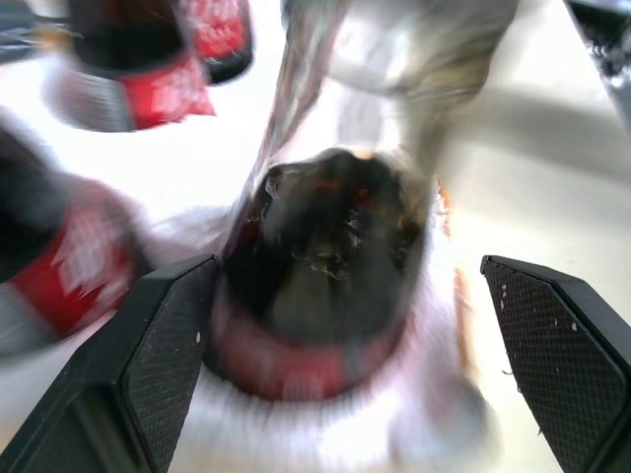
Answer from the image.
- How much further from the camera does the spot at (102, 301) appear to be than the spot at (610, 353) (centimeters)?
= 5.5
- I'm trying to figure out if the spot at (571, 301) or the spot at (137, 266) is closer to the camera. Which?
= spot at (571, 301)
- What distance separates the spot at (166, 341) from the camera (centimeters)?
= 7.0
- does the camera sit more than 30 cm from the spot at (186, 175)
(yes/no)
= no
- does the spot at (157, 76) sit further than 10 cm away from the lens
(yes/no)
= yes
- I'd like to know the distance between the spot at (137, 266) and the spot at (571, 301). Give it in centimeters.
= 11.7
